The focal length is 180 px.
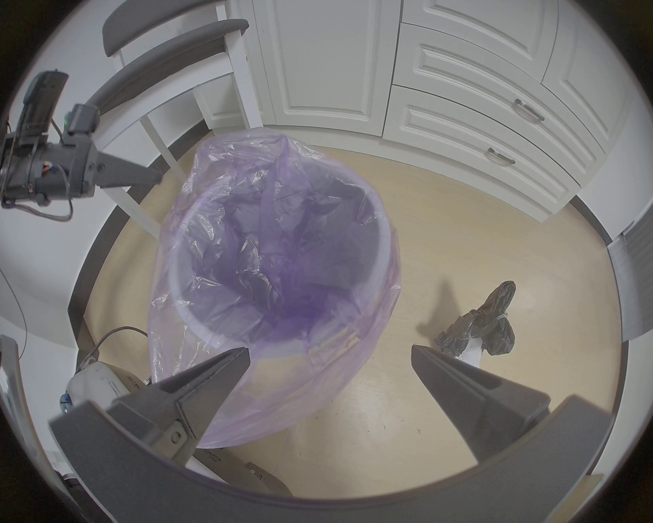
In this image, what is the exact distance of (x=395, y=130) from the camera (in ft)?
1.504

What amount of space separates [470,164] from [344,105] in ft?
1.502

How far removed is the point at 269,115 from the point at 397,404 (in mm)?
938

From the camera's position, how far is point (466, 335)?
23.4cm

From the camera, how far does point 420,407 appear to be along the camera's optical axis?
10.36 inches

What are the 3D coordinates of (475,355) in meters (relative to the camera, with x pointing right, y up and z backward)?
(0.268, -0.168, -0.233)

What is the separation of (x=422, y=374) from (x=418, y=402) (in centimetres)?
31.9

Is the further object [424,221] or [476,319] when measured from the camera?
[424,221]

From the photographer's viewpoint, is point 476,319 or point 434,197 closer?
point 476,319

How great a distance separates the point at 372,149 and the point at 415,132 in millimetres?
166

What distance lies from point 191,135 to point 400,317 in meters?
1.270

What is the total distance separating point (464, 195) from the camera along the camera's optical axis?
1.624 feet

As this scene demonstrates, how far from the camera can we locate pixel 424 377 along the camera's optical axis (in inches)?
2.94

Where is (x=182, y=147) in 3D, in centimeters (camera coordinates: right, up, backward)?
(-77.8, 61.6, -67.5)

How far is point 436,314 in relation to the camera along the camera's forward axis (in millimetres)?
343

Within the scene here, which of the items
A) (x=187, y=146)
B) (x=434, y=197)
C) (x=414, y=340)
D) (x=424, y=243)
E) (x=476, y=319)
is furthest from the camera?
(x=187, y=146)

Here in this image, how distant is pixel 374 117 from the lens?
44.5cm

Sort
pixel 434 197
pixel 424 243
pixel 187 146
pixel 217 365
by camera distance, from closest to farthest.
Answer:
pixel 217 365 → pixel 424 243 → pixel 434 197 → pixel 187 146

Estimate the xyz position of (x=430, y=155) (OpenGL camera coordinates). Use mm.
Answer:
(356, 363, -491)

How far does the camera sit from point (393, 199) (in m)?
0.486

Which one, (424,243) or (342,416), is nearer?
(342,416)

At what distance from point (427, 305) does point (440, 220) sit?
0.856 feet

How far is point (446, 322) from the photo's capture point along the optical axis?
333 millimetres
